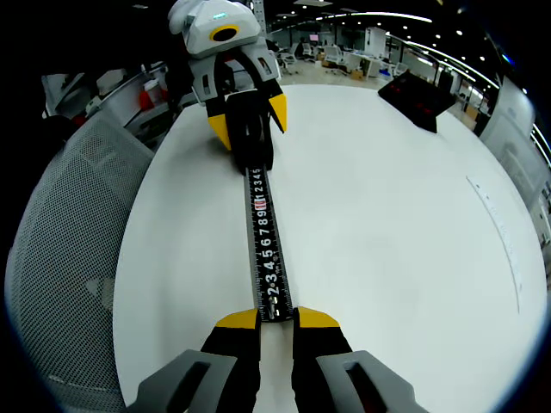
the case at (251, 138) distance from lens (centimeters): 18.2
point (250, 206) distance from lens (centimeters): 17.2
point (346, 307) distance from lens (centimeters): 12.3
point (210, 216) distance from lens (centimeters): 18.0
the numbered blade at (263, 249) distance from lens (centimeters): 14.4
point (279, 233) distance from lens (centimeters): 16.4
